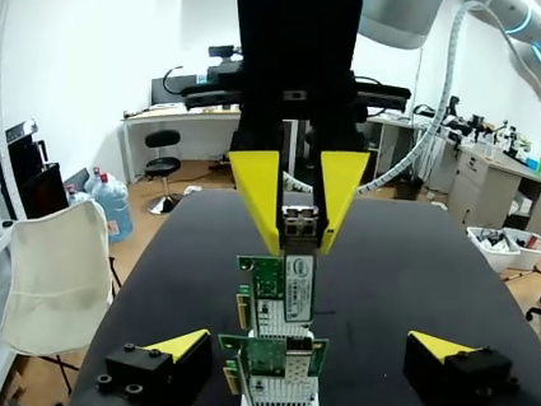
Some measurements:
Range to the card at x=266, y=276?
219 mm
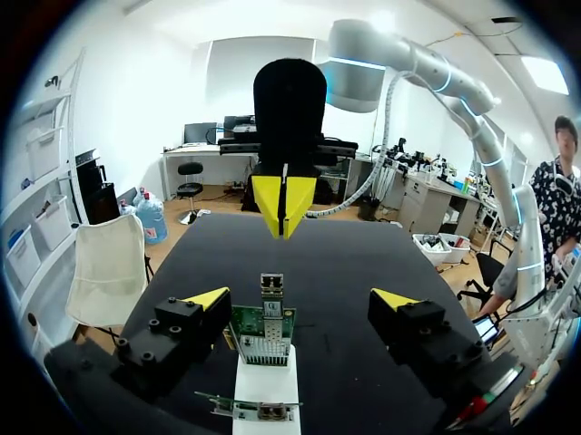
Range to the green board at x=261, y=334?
153 mm
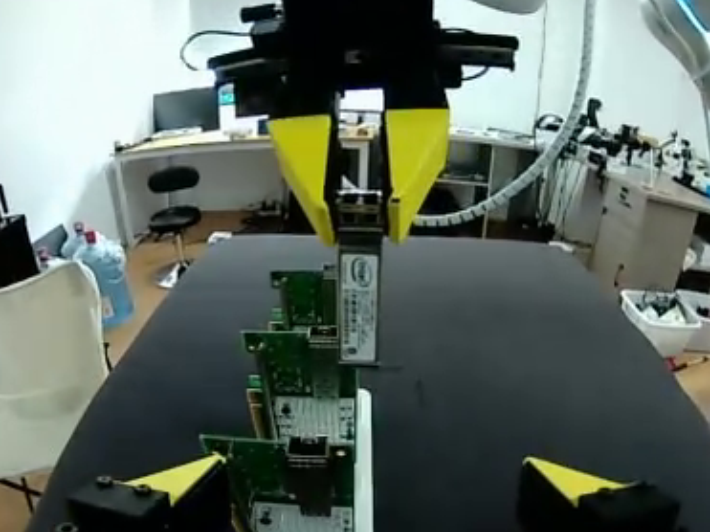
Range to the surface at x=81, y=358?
904 mm
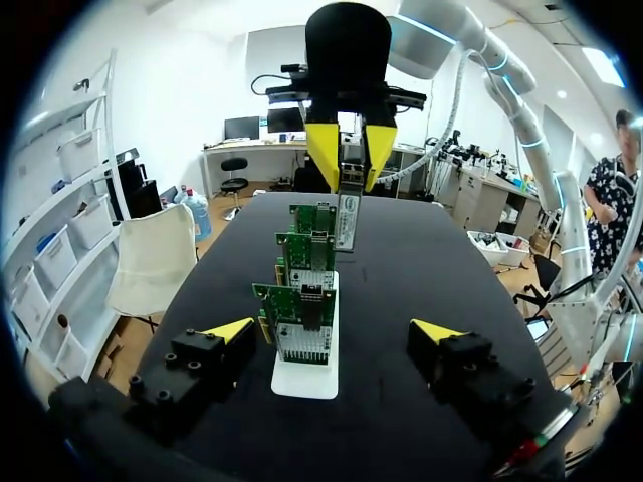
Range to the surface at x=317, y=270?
235 mm
